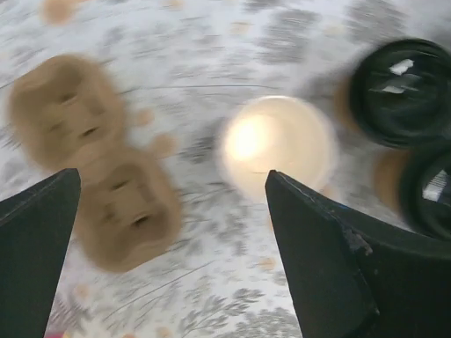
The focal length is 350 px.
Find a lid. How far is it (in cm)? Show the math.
Position in the image: (406, 89)
Edge pixels: (406, 40), (406, 146)
Size in pixels = 146 - 40 = 106 px
Actual size: about 8.3 cm
Distance = focal length * actual size / size in pixels = 350 * 8.3 / 106 = 27.4 cm
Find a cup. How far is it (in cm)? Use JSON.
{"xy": [280, 133], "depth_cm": 27.5}
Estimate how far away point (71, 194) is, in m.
0.139
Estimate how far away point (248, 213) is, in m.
0.382
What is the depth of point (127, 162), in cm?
33.4
